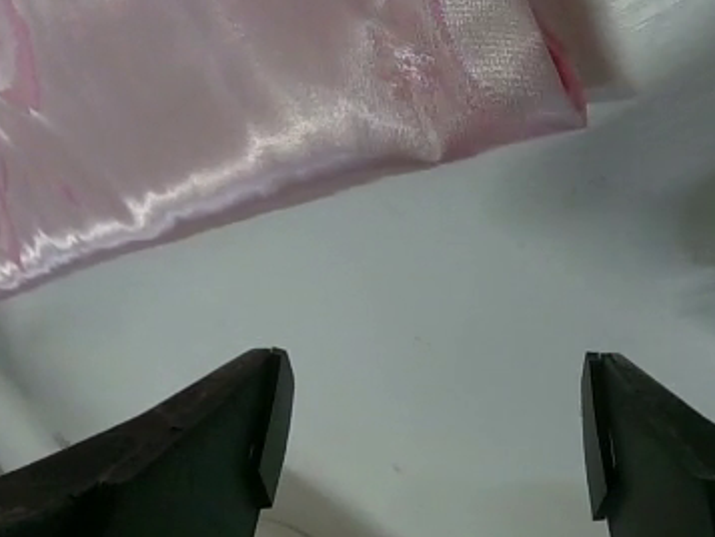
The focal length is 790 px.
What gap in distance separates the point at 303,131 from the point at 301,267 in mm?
50

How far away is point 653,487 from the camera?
10.0cm

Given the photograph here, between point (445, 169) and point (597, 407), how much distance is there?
6.4 centimetres

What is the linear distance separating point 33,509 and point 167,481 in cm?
2.3

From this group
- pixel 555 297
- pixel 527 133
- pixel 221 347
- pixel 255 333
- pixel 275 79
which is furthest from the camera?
pixel 221 347

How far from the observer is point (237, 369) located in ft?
0.446

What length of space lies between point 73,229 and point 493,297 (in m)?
0.208

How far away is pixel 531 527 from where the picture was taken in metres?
0.231

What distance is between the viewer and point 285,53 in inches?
7.32

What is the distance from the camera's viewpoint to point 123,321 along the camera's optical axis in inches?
14.13

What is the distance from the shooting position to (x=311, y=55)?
0.590 ft

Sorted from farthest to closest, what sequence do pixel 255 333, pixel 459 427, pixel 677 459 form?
1. pixel 255 333
2. pixel 459 427
3. pixel 677 459

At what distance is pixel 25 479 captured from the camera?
0.301ft

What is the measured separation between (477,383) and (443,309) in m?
0.024

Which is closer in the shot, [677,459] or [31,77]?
[677,459]

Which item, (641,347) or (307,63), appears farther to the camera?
(307,63)

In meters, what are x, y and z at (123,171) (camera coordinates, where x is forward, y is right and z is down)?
(0.277, -0.078, -0.033)

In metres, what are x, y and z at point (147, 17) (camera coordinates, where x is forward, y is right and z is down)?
(0.215, -0.055, -0.066)

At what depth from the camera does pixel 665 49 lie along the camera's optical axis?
0.407 ft

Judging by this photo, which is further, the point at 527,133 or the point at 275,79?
the point at 275,79

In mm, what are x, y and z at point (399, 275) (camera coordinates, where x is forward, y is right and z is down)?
(205, 11, 2)

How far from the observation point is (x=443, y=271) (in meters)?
0.192

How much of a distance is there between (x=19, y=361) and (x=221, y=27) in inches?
15.19
